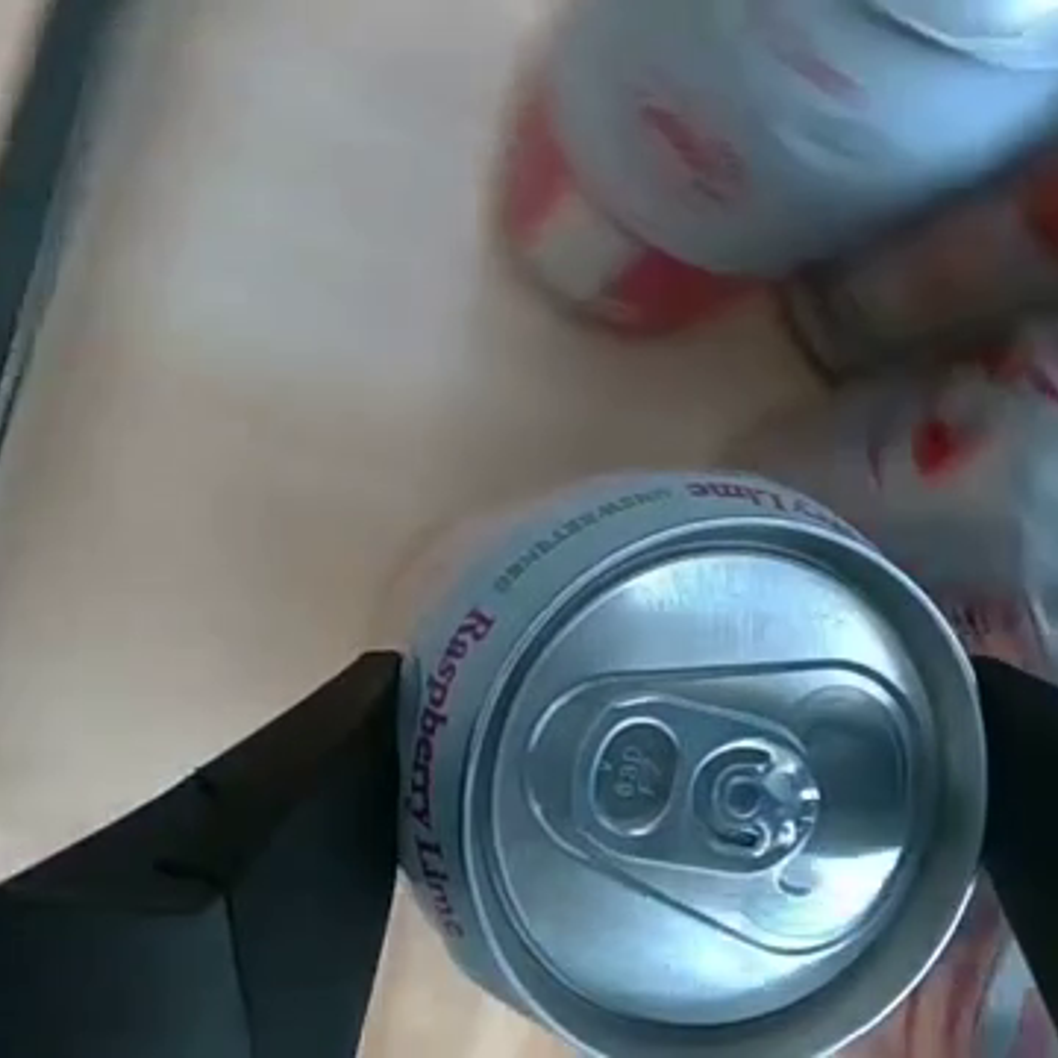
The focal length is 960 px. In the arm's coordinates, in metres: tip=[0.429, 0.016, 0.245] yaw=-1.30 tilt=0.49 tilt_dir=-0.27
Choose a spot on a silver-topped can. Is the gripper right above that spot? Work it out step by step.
Silver-topped can: at (689, 777)
Spot straight below the gripper: (710, 690)
Error right in the picture ≈ -0.009 m
Error up in the picture ≈ -0.006 m
Picture right, in the arm's axes = (cos(yaw), sin(yaw)) = (cos(-1.30), sin(-1.30)) = (0.267, -0.964)
Picture up, in the arm's axes = (-sin(yaw), cos(yaw)) = (0.964, 0.267)
Move = error right × picture right + error up × picture up = -0.009 × (0.267, -0.964) + (-0.006) × (0.964, 0.267) = (-0.008, 0.007) m
Goal = tip + move = (0.429, 0.016) + (-0.008, 0.007) = (0.421, 0.023) m
Length of the move = √((-0.008)² + 0.007²) = 0.011 m
Lined up (within 0.02 m)? 0.011 < 0.02, so yes
